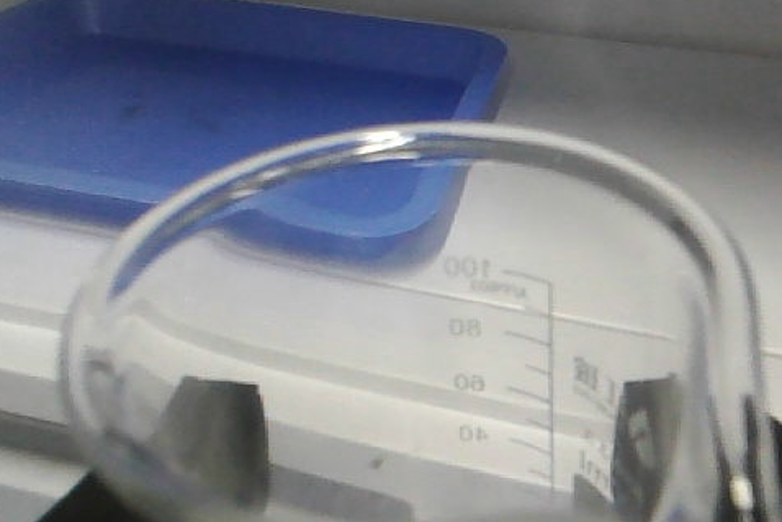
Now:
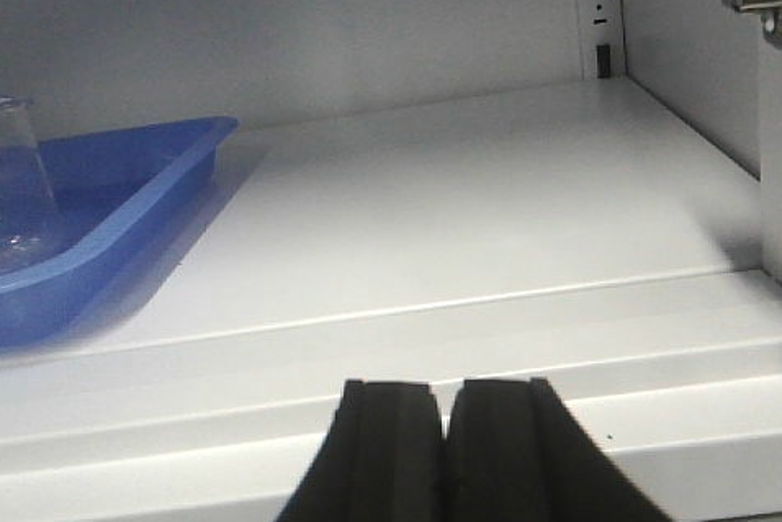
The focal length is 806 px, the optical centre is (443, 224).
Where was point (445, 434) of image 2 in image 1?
on the gripper
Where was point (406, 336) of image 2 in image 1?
hidden
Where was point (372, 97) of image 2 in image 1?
[611, 25]
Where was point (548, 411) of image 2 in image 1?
on the gripper
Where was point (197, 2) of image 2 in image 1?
out of view
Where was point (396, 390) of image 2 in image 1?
on the gripper
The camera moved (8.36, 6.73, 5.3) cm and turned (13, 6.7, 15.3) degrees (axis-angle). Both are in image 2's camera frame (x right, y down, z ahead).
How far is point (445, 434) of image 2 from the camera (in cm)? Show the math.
Same point in image 1: it moves with the camera, so can't triangulate
Depth ≈ 9.7 cm
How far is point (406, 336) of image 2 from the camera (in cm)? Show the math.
Same point in image 1: hidden, so can't triangulate
Depth ≈ 24.9 cm
